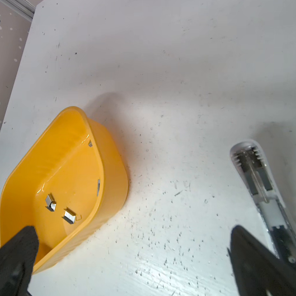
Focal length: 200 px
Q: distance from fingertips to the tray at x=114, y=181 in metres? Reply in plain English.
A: 0.142 m, roughly.
